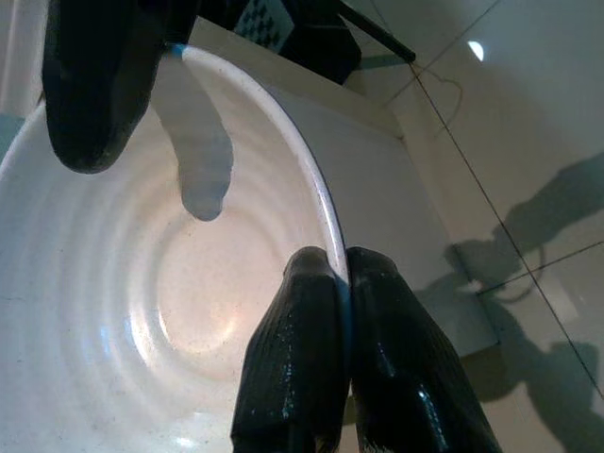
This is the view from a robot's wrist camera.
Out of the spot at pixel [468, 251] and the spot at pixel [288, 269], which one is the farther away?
My answer is the spot at pixel [468, 251].
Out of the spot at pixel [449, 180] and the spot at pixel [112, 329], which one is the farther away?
My answer is the spot at pixel [449, 180].
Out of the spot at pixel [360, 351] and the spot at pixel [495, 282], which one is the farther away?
My answer is the spot at pixel [495, 282].
